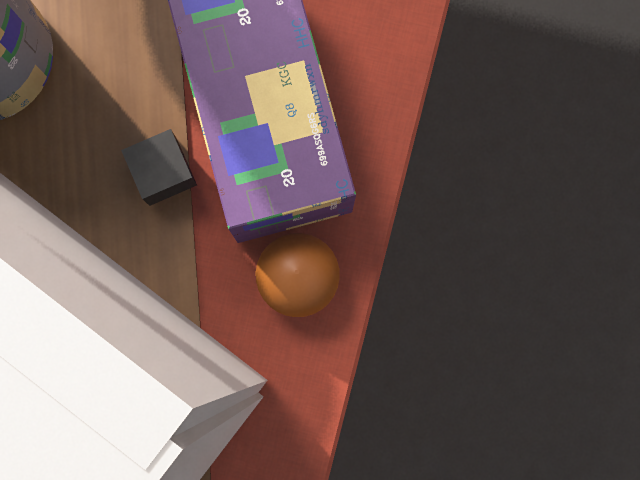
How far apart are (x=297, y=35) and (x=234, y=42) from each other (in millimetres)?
30

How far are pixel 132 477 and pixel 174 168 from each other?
37.1 centimetres

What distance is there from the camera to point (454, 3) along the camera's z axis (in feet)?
5.083

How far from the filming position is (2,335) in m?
0.251

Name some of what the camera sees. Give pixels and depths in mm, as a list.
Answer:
- cube (159, 167): 608 mm

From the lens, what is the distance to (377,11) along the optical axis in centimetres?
64.8

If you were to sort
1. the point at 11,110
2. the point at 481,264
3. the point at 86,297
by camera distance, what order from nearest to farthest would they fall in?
the point at 86,297 < the point at 11,110 < the point at 481,264

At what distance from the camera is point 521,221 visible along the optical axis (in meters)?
1.521

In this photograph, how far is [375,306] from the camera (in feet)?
4.954

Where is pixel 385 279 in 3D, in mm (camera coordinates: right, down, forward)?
(82, 50, 1513)

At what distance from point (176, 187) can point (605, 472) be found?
3.354ft

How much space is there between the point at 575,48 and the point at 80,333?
1.373m

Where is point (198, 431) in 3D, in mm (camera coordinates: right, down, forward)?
(-30, 47, 296)

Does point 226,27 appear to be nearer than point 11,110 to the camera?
Yes

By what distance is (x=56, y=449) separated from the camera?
0.817ft

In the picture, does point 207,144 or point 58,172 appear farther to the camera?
point 58,172

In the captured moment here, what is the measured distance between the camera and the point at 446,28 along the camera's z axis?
1.546 m

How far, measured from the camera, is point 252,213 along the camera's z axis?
0.567 metres
